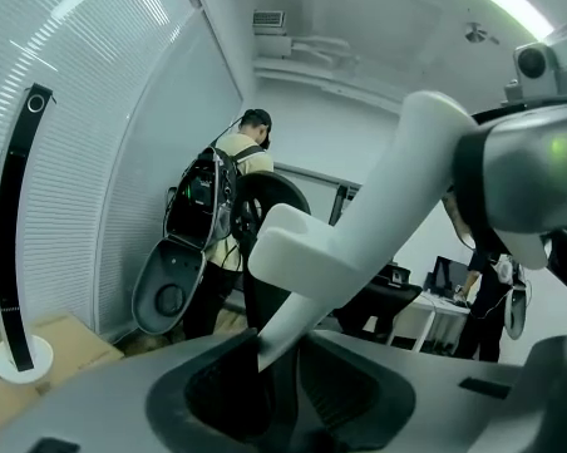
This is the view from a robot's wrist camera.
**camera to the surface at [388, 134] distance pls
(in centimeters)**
It's roughly 210.4 centimeters from the lens.

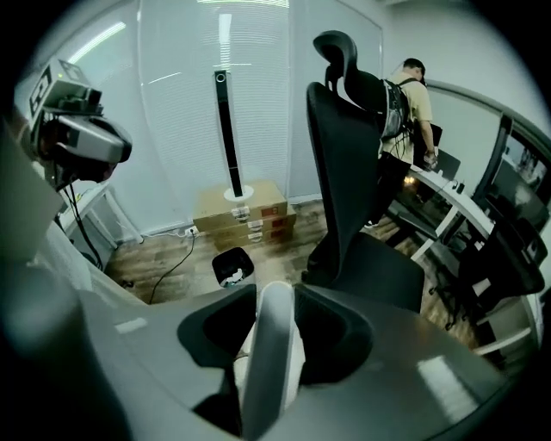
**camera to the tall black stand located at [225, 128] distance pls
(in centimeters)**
It's roughly 67.0 centimeters from the lens.

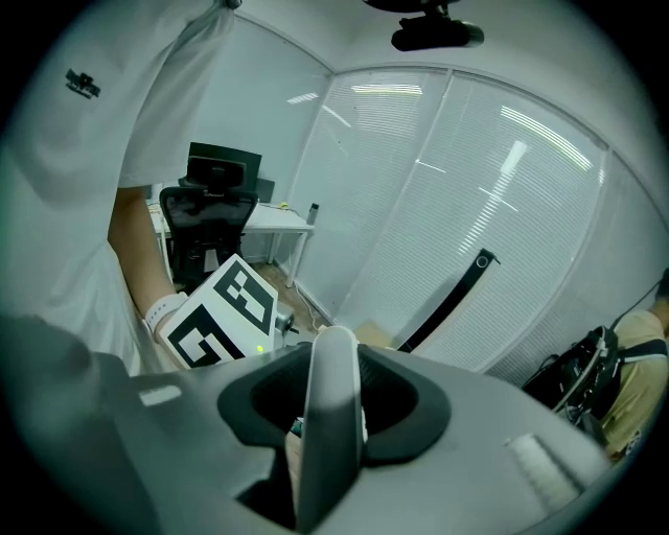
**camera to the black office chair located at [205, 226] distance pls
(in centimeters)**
It's roughly 68.5 centimeters from the lens.

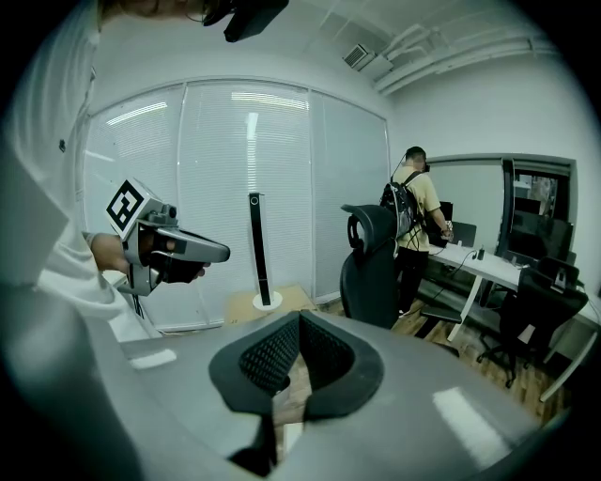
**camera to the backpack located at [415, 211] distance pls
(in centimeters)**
It's roughly 93.6 centimeters from the lens.

